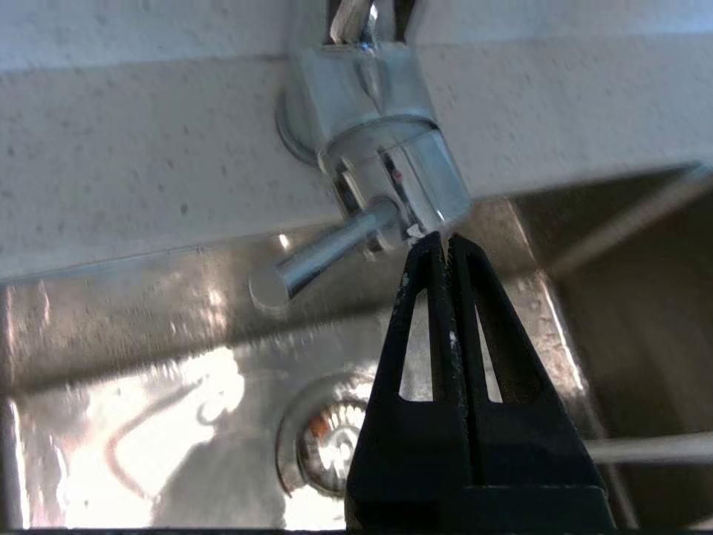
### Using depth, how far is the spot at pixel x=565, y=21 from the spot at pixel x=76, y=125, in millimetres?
307 millimetres

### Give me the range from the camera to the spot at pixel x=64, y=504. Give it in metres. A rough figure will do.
0.38 metres

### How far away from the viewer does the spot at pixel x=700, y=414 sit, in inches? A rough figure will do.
13 inches

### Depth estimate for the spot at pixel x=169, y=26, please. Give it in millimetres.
263 millimetres

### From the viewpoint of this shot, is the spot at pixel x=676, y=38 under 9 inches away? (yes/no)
no

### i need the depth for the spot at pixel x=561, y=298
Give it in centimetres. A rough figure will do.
45 centimetres

